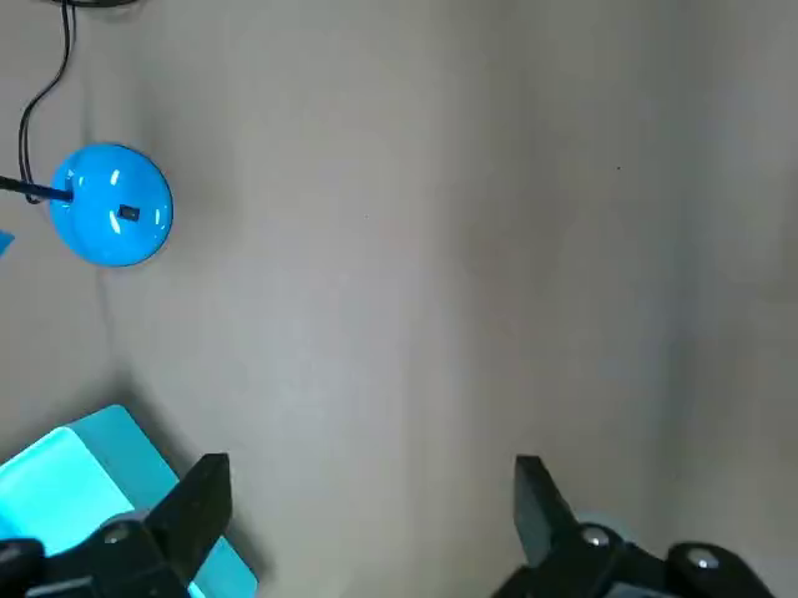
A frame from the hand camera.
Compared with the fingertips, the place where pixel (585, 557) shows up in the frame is lower.
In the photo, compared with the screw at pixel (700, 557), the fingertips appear higher.
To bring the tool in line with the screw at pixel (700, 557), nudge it right.
